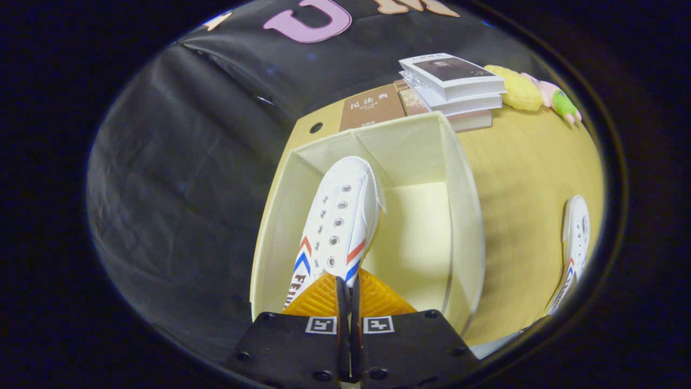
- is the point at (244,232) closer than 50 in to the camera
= yes
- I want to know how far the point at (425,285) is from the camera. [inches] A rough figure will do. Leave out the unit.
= 8
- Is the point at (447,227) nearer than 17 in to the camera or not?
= yes
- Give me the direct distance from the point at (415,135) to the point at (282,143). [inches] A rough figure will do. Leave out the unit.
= 30
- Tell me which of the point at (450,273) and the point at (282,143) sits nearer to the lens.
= point at (450,273)
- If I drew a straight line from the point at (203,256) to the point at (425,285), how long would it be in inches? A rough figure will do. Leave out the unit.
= 27
